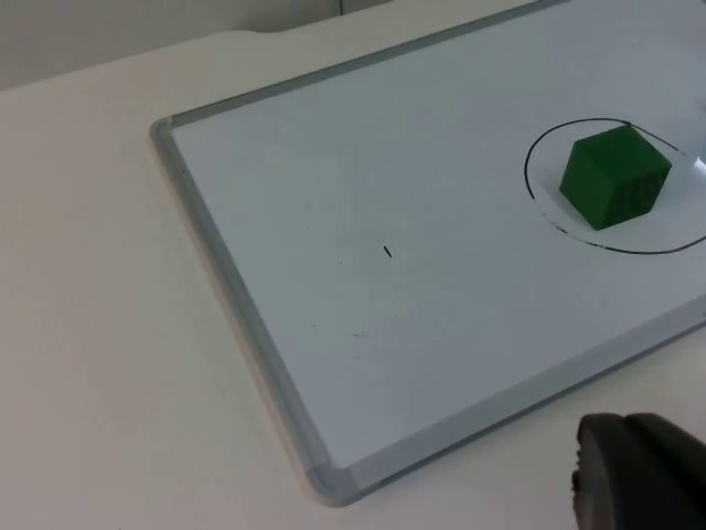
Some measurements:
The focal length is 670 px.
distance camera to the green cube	47.3 cm
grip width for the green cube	7.6 cm
